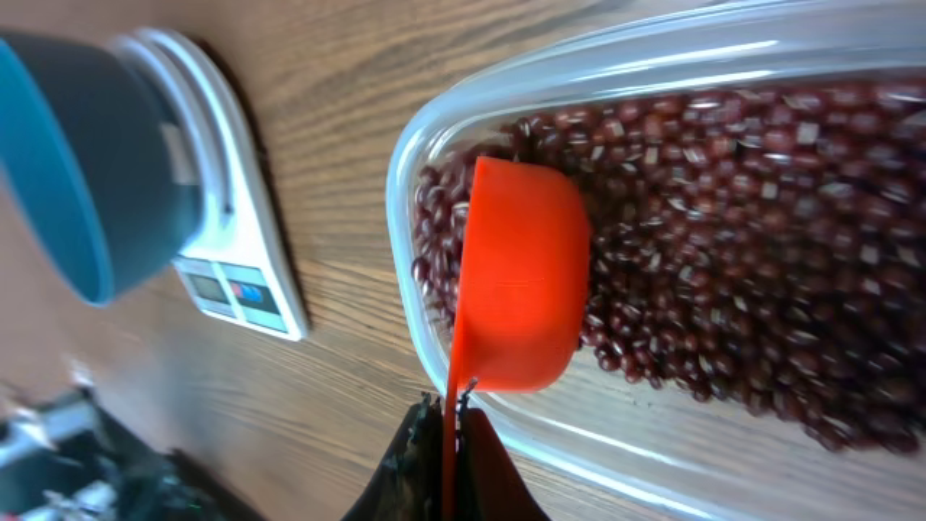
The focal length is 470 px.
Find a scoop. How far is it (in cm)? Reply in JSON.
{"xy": [523, 295], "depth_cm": 10.4}
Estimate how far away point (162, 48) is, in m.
0.288
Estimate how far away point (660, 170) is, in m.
0.134
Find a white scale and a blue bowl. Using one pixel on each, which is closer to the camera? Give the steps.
White scale: pixel (229, 265), depth ≈ 34.8 cm
Blue bowl: pixel (110, 212), depth ≈ 24.1 cm
Comparison: 24.1 < 34.8
Answer: blue bowl
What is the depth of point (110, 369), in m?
0.798
